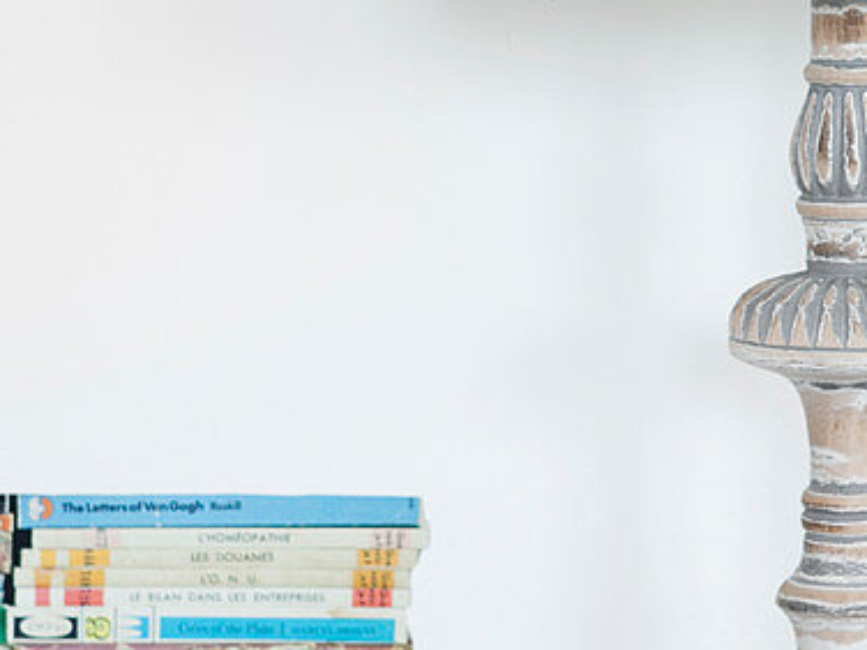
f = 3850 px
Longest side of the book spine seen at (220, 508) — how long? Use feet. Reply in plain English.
Looks like 0.6 feet.

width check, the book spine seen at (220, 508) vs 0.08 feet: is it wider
No.

